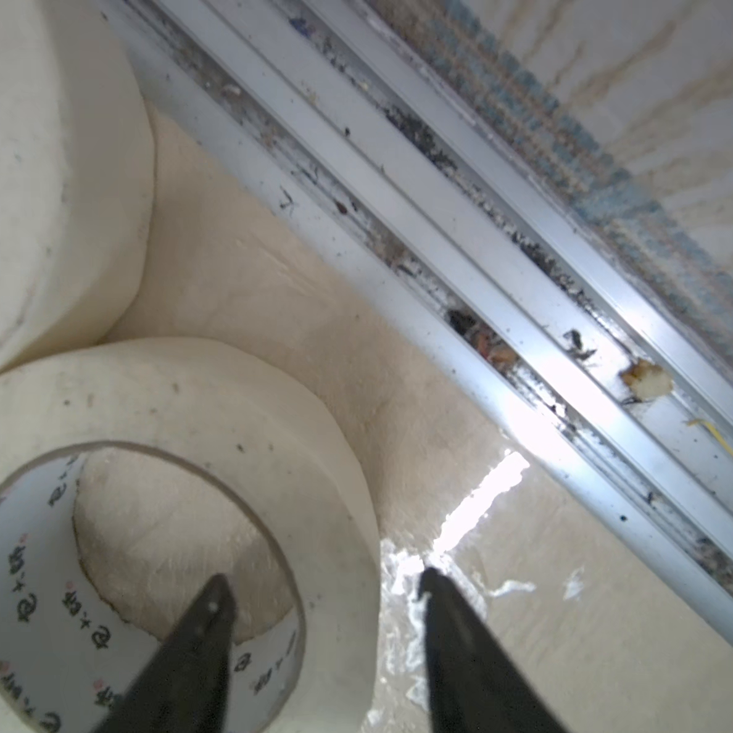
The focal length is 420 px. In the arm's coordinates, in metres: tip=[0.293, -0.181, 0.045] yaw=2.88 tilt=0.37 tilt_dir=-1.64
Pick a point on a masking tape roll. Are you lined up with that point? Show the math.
Masking tape roll: pixel (25, 651)
Where the gripper would land: (331, 603)
Error right in the picture ≈ -0.082 m
Error up in the picture ≈ -0.022 m
Picture right, in the arm's axes = (cos(yaw), sin(yaw)) = (cos(2.88), sin(2.88)) = (-0.966, 0.259)
Picture up, in the arm's axes = (-sin(yaw), cos(yaw)) = (-0.259, -0.966)
Move = error right * picture right + error up * picture up = -0.082 * (-0.966, 0.259) + (-0.022) * (-0.259, -0.966) = (0.085, 0.000) m
Target = tip + move = (0.293, -0.181) + (0.085, 0.000) = (0.378, -0.181) m
Distance to move = sqrt(0.085^2 + 0.000^2) = 0.085 m
Lined up (within 0.02 m)? 0.085 >= 0.02, so no
